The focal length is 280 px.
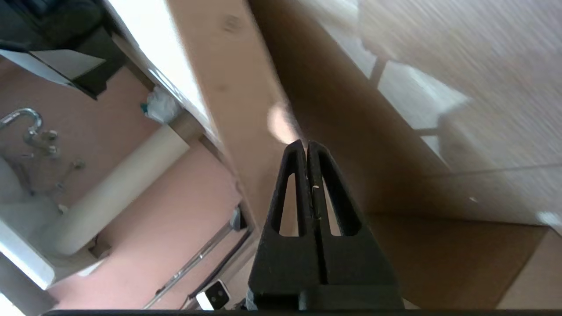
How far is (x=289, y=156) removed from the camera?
132mm

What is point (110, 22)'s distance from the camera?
2.876 feet
